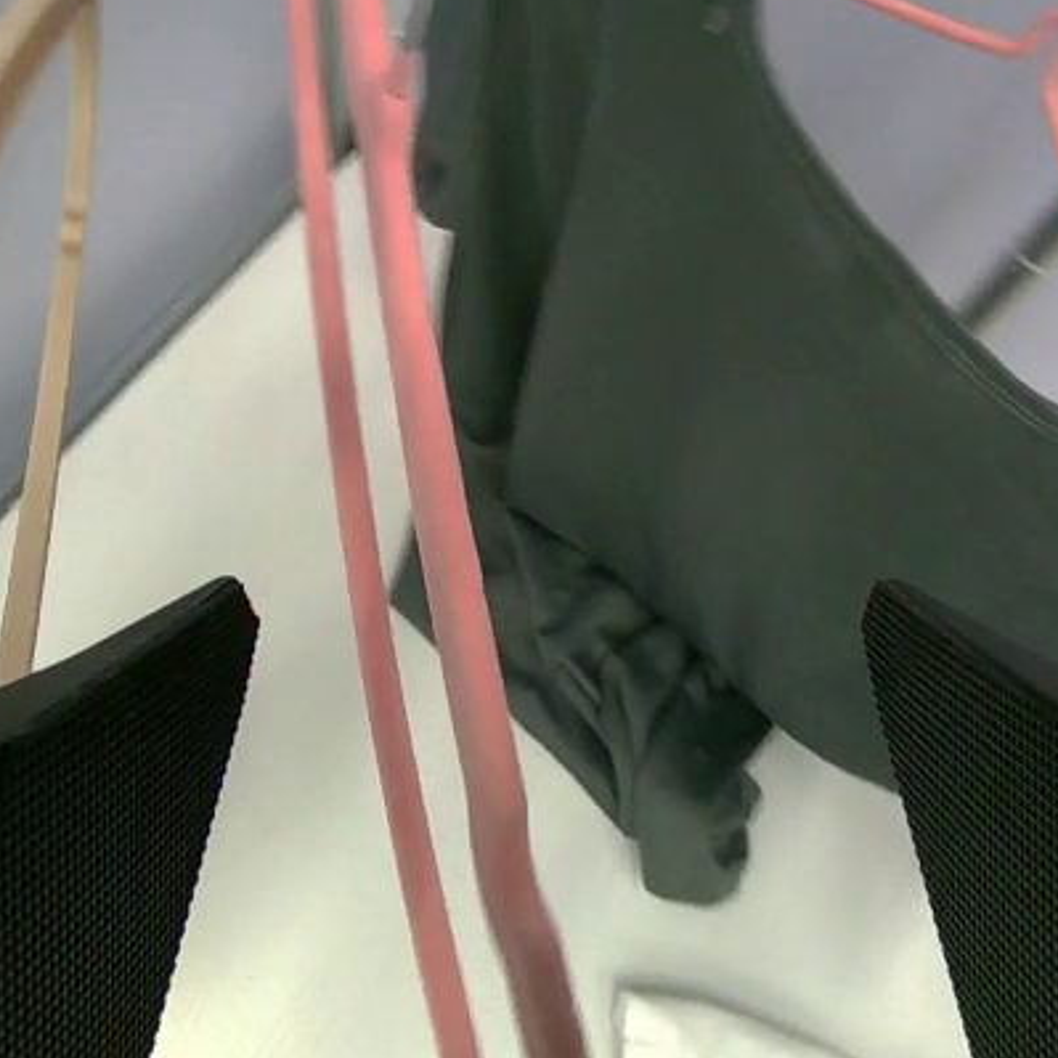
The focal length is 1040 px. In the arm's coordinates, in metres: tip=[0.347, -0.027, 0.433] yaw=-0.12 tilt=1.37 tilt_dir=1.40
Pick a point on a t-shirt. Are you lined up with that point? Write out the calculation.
T-shirt: pixel (725, 414)
Where the gripper would land if it went straight down: (385, 915)
Error right in the image: about 0.104 m
Error up in the image: about 0.161 m
Image right, in the arm's axes = (cos(yaw), sin(yaw)) = (cos(-0.12), sin(-0.12)) = (0.993, -0.120)
Image up, in the arm's axes = (-sin(yaw), cos(yaw)) = (0.120, 0.993)
Move = error right * image right + error up * image up = 0.104 * (0.993, -0.120) + 0.161 * (0.120, 0.993) = (0.123, 0.147) m
Goal = tip + move = (0.347, -0.027) + (0.123, 0.147) = (0.470, 0.120) m
Distance to move = sqrt(0.123^2 + 0.147^2) = 0.192 m
Lined up (within 0.02 m)? 0.192 >= 0.02, so no
